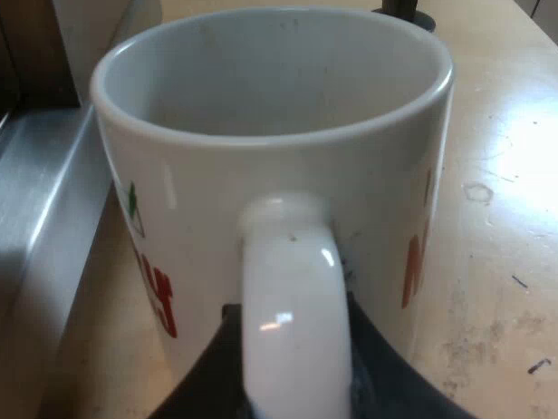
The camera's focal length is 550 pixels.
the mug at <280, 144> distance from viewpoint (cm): 10.2
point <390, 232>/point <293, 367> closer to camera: point <293, 367>
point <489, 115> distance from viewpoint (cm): 30.3
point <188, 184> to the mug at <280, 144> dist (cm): 2.1
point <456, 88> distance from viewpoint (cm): 32.7
